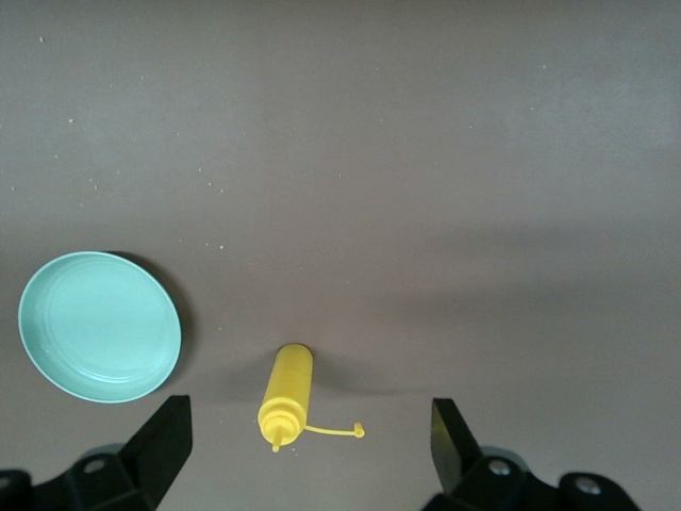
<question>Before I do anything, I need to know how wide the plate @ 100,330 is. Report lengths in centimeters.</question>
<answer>20.1</answer>
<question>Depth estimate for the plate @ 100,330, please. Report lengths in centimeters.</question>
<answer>52.6</answer>
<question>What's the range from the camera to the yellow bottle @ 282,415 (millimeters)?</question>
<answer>373</answer>
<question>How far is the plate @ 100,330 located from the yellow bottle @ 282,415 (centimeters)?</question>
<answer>30.3</answer>
